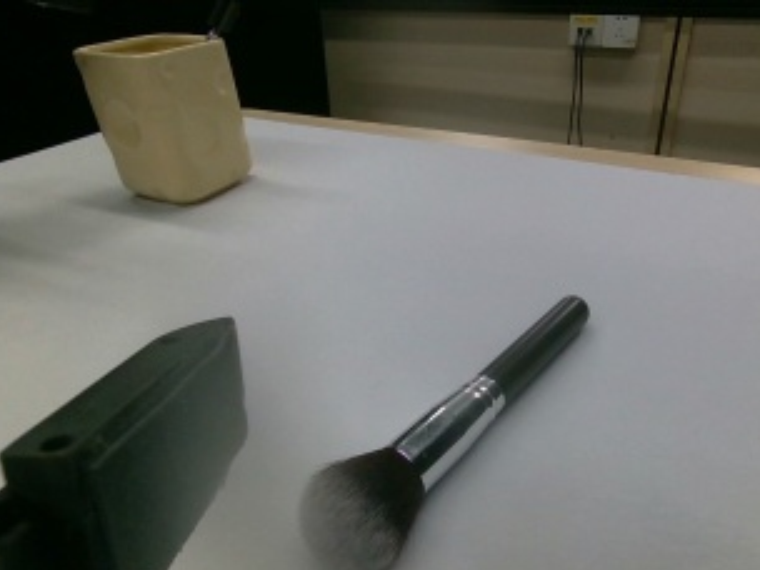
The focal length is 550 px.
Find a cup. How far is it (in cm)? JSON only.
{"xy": [158, 78], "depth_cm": 36.1}
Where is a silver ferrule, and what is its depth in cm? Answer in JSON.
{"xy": [441, 436], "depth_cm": 19.4}
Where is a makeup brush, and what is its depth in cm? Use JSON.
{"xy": [363, 493], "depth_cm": 16.4}
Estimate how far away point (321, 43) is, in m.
1.457
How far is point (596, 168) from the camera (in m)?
0.450
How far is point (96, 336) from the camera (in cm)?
27.7
